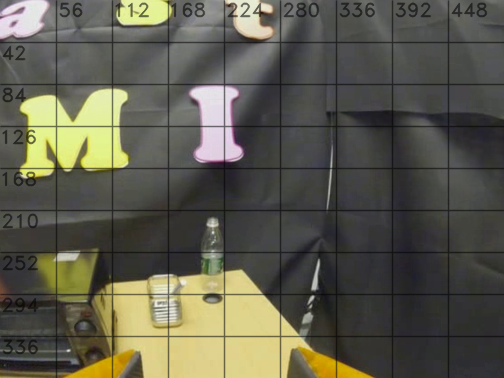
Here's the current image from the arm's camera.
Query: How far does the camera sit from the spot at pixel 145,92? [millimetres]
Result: 877
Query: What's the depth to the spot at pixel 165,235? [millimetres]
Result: 906
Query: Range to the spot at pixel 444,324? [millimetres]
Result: 628
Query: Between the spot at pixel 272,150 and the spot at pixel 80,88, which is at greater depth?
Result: spot at pixel 272,150
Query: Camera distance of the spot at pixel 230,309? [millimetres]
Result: 638
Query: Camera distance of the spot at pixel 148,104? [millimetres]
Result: 883
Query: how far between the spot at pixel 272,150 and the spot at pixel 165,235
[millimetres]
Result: 526
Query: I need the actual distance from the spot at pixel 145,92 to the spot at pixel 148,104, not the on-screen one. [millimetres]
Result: 55
